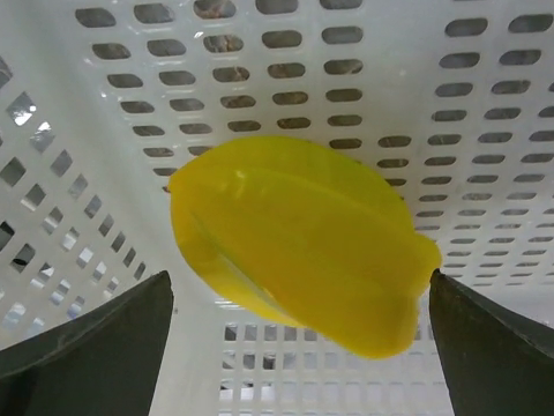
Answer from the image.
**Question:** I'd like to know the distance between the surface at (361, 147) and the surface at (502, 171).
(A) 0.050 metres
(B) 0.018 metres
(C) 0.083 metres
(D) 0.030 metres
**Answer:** (A)

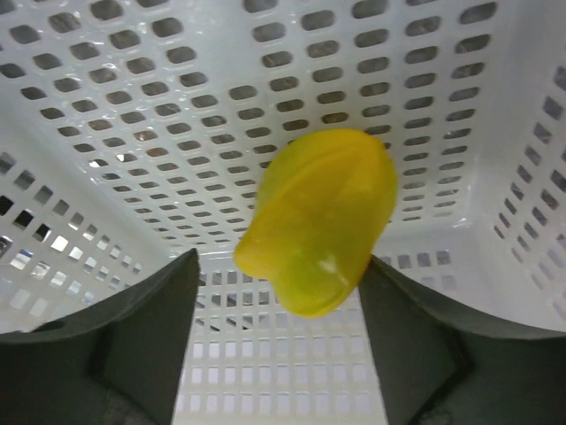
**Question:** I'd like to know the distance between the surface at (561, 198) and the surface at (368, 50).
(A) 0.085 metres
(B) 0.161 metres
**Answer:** (A)

